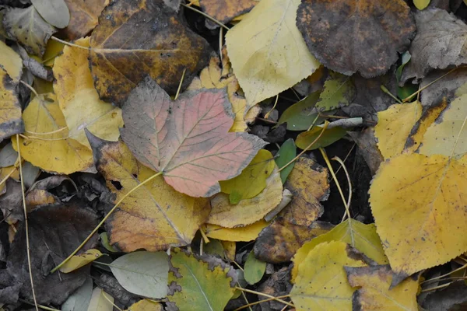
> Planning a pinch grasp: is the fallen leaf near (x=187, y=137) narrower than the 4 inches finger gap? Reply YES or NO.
YES.
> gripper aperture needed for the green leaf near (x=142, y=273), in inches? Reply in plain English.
Looks like 0.9 inches.
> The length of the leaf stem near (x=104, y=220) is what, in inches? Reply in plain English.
3.0 inches end to end.
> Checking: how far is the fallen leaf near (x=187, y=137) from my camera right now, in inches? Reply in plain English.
Roughly 15.5 inches from the viewpoint.
